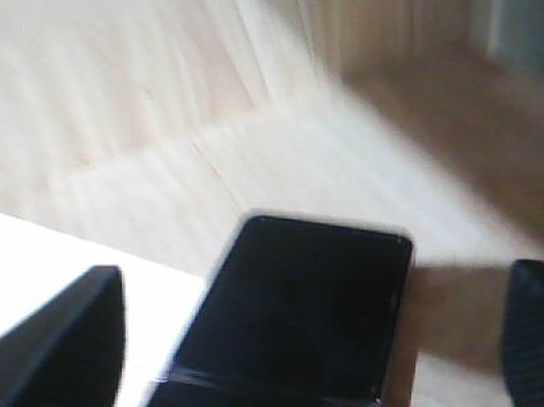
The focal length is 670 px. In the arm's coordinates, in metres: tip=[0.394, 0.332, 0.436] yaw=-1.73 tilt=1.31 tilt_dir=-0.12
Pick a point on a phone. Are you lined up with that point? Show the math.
Phone: at (267, 406)
Where the gripper would land, going straight down: below the image
Gap right in the image ≈ -0.030 m
Gap up in the image ≈ 0.053 m
Image right, in the arm's axes = (cos(yaw), sin(yaw)) = (cos(-1.73), sin(-1.73)) = (-0.159, -0.987)
Image up, in the arm's axes = (-sin(yaw), cos(yaw)) = (0.987, -0.159)
Move = gap right · image right + gap up · image up = -0.030 · (-0.159, -0.987) + 0.053 · (0.987, -0.159) = (0.057, 0.021) m
Target = tip + move = (0.394, 0.332) + (0.057, 0.021) = (0.451, 0.353) m
Length of the move = √(0.057² + 0.021²) = 0.061 m
Lined up (within 0.02 m)? 0.061 ≥ 0.02, so no
